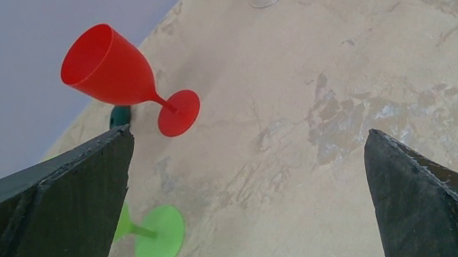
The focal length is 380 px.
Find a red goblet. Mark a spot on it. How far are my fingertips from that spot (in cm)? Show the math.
Where the fingertips would meet: at (248, 137), depth ≈ 14.8 cm
Red goblet: at (106, 70), depth ≈ 42.1 cm
Ahead = object depth - fingertip depth = 42.1 - 14.8 = 27.3 cm
Right of the fingertips ≈ -17.1 cm
Down from the fingertips ≈ -2.8 cm
Straight-line distance = √(ahead² + right² + down²) = √(27.3² + (-17.1)² + (-2.8)²) = 32.3 cm
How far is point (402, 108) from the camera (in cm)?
40.5
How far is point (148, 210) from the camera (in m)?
0.491
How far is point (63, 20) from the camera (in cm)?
61.1
